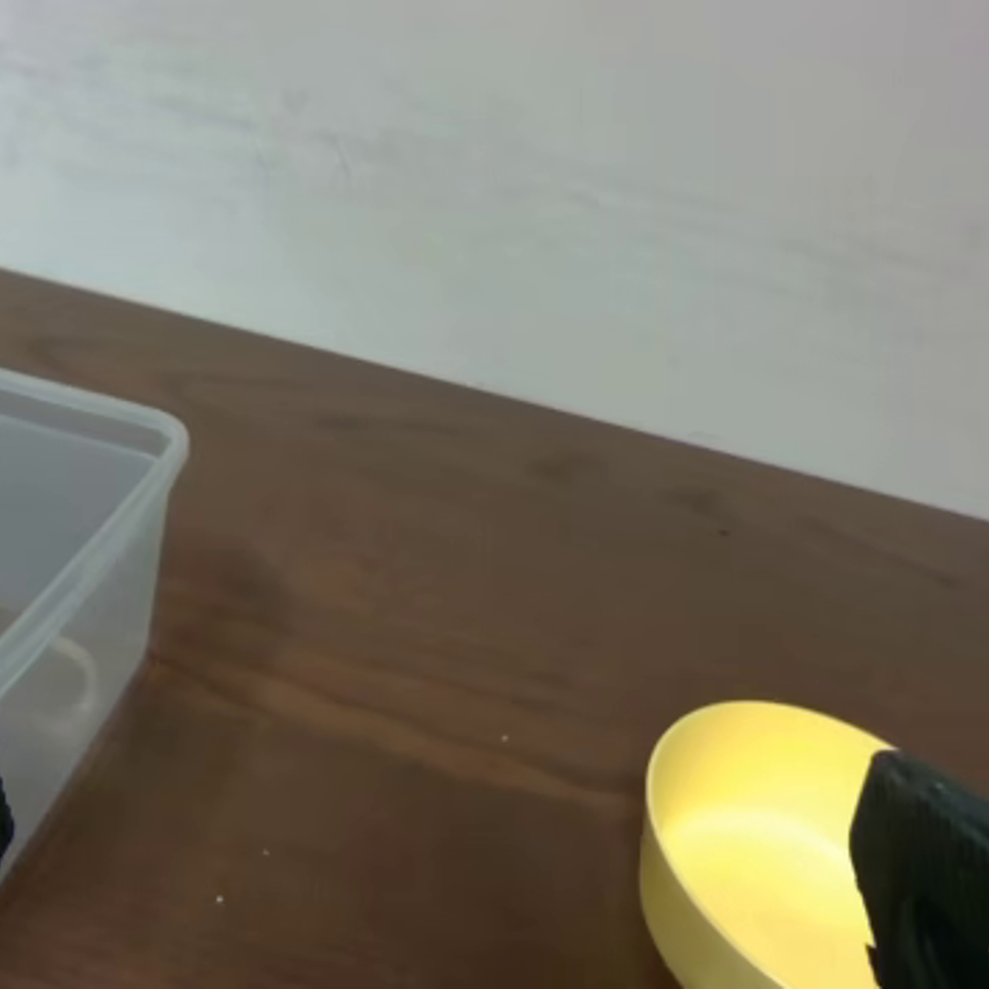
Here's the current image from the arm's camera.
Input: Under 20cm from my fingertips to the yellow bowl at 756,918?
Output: no
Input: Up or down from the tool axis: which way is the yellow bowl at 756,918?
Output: down
